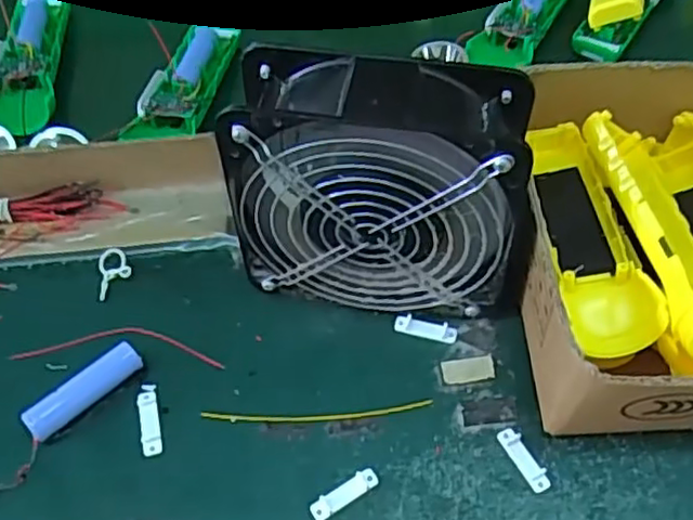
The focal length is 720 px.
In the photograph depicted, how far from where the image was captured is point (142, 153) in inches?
19.62

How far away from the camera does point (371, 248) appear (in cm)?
39.3

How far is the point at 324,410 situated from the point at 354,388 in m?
0.021

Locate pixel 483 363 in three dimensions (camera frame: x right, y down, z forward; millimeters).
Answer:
(80, 60, 419)

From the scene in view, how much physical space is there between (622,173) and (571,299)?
0.275ft

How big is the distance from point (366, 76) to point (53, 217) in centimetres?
25.2

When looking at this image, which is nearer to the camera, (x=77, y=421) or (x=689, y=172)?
(x=77, y=421)

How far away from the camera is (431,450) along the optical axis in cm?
39.0

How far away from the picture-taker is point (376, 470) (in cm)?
38.4

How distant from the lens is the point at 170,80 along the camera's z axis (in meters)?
0.557

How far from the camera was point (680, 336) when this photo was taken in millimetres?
345

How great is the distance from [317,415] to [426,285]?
0.095 metres

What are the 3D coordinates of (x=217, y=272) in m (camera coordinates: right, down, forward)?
(-0.083, 0.008, 0.467)

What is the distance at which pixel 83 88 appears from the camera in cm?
63.7

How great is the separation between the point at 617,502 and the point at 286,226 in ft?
0.741

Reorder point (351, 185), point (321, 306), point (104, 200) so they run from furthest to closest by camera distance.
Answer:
point (104, 200) → point (321, 306) → point (351, 185)

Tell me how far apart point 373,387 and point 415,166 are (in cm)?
13.9

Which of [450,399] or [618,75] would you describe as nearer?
[450,399]

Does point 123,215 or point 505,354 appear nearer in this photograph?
point 505,354

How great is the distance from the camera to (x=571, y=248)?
0.461 m

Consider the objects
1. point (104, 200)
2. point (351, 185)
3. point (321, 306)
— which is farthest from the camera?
point (104, 200)

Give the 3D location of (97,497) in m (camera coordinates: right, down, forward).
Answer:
(-0.129, 0.123, 0.382)

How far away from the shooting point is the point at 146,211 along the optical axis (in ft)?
1.628
